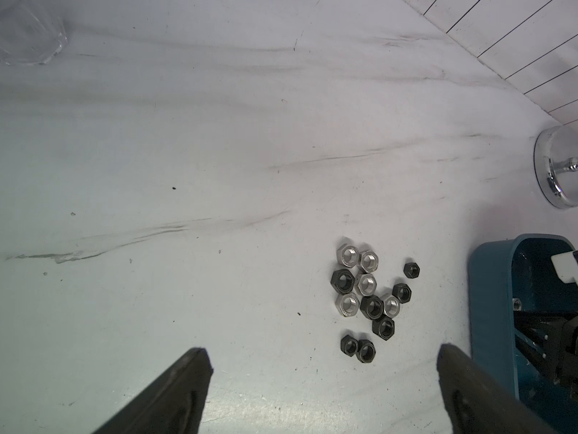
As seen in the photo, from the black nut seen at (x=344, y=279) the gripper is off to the left.
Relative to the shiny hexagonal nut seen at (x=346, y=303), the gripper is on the left.
